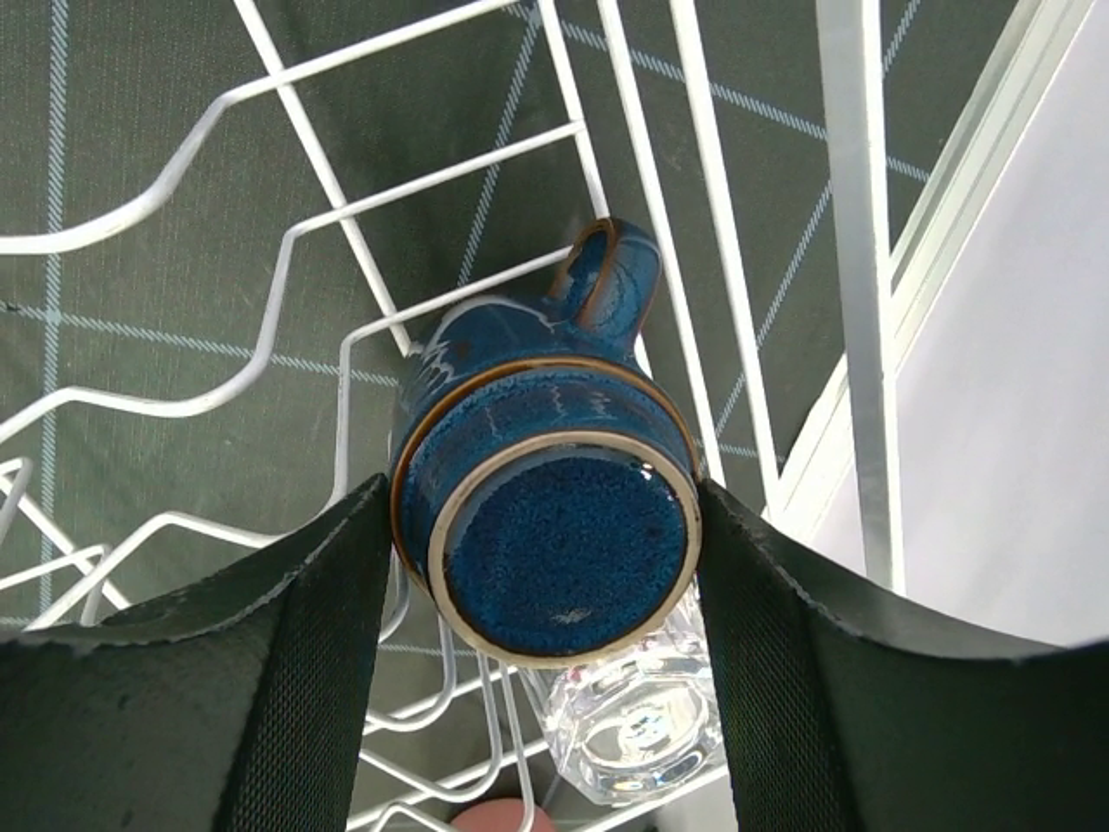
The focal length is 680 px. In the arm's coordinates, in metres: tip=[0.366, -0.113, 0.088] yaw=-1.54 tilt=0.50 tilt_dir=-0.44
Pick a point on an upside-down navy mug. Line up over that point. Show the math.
Upside-down navy mug: pixel (558, 538)
Where the gripper would land: (544, 497)
Error right in the image ≈ -0.004 m
Error up in the image ≈ 0.008 m, after correcting for the viewing angle (in raw pixels, the point is below the landing spot)
Image right, in the arm's axes = (cos(yaw), sin(yaw)) = (cos(-1.54), sin(-1.54)) = (0.031, -1.000)
Image up, in the arm's axes = (-sin(yaw), cos(yaw)) = (1.000, 0.031)
Move = error right × image right + error up × image up = -0.004 × (0.031, -1.000) + 0.008 × (1.000, 0.031) = (0.008, 0.004) m
Goal = tip + move = (0.366, -0.113) + (0.008, 0.004) = (0.374, -0.109) m
Distance to move = √(0.008² + 0.004²) = 0.009 m
Already lined up (within 0.02 m)? 0.009 < 0.02, so yes
